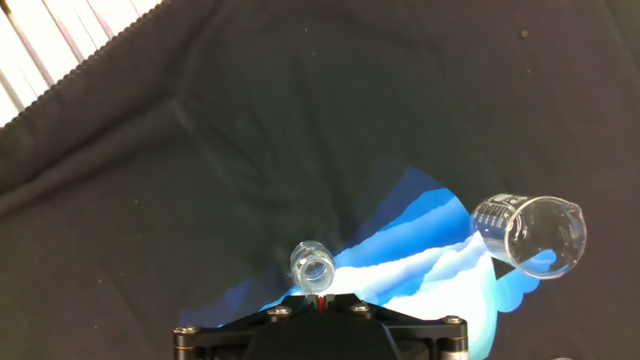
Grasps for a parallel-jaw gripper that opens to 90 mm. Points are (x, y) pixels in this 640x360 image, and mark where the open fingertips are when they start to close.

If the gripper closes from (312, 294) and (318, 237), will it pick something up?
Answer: Yes

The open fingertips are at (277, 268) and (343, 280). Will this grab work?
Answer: Yes

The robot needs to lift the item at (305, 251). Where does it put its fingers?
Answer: [[282, 261], [342, 267]]

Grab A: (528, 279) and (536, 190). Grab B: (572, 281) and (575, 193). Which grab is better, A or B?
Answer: A

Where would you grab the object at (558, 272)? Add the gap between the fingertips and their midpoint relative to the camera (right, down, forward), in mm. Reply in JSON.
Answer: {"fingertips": [[520, 277], [545, 191]], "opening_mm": 90, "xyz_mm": [211, 48, 458]}

